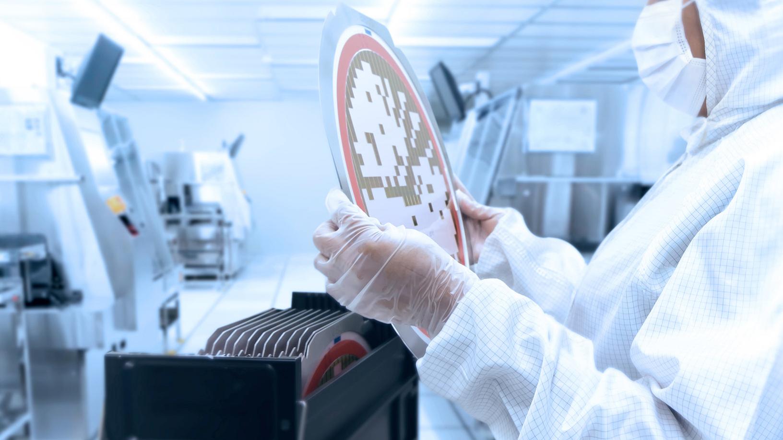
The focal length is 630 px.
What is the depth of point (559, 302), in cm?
67.7
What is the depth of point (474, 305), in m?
0.55
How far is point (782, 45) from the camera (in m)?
0.57
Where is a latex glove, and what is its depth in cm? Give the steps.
Pixel: (387, 268)
Edges: (317, 228), (455, 305)
Apparent span = sqrt((455 - 317)^2 + (305 - 228)^2) = 158 px
True span ≈ 14.0 cm
Depth = focal length * true span / apparent span = 630 * 14.0 / 158 = 55.8 cm
